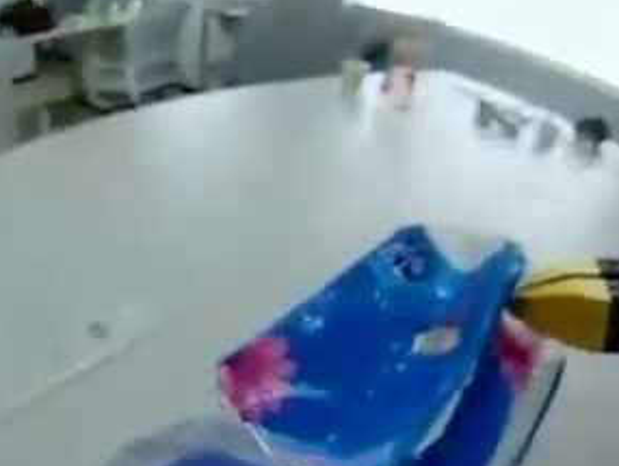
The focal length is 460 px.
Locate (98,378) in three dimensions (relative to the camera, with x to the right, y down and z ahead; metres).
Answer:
(-0.171, 0.111, 0.329)

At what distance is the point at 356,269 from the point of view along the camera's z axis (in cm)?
18.9

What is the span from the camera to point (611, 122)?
1.694m

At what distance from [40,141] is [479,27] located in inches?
79.68

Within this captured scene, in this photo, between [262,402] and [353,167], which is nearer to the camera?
[262,402]

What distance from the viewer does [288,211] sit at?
1.917 ft

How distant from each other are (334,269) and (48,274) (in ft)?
1.012

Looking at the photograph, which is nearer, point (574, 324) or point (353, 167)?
point (574, 324)

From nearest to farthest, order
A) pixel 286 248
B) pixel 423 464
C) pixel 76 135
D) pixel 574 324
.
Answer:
pixel 423 464
pixel 574 324
pixel 286 248
pixel 76 135

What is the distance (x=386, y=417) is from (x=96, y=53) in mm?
3261

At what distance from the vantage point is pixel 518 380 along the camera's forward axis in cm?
17.5

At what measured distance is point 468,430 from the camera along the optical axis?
15.0cm

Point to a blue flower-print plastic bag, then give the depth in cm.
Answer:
(377, 373), 15.5 cm

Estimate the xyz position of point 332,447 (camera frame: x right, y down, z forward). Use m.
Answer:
(0.007, 0.065, 0.129)

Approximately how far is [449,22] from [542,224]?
185.0 cm

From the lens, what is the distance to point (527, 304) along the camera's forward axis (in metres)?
0.180

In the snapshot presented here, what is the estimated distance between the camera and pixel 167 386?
33.2 centimetres

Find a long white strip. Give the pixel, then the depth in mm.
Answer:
[3, 406], 289 mm

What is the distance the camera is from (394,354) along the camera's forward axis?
0.530 feet
